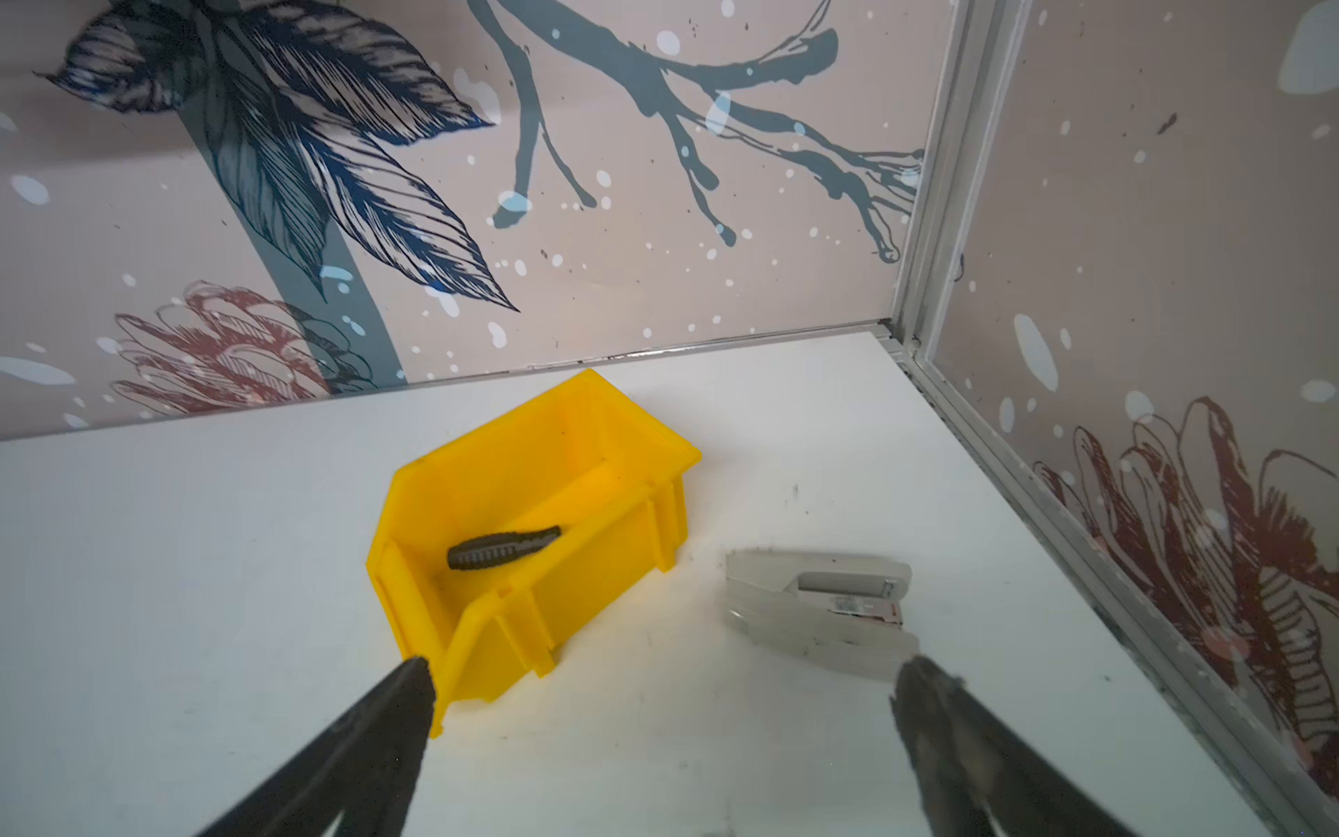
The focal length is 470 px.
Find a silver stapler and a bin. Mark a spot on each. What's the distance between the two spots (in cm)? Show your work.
Silver stapler: at (818, 609), depth ≈ 24.8 cm
Bin: at (508, 637), depth ≈ 22.6 cm
Gap across the image ≈ 15.7 cm
Depth gap = 24.8 − 22.6 = 2.2 cm
Total distance = √(gap across the image² + depth gap²) = √(15.7² + 2.2²) = 15.9 cm
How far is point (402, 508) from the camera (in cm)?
28.6
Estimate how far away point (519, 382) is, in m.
0.479
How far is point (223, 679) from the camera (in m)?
0.275
